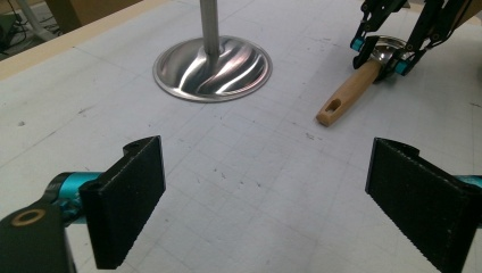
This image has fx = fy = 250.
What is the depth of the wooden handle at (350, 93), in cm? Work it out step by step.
True size ~ 2.0 cm
Endpoints: (342, 85), (356, 98)
Size in the image = sqrt((356 - 342)**2 + (98 - 85)**2) = 19 px
Depth = focal length * true size / size in the image = 250 * 2.0 / 19 = 26.3 cm
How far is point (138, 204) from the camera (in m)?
0.080
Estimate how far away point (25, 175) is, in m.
0.204
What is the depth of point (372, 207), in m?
0.191
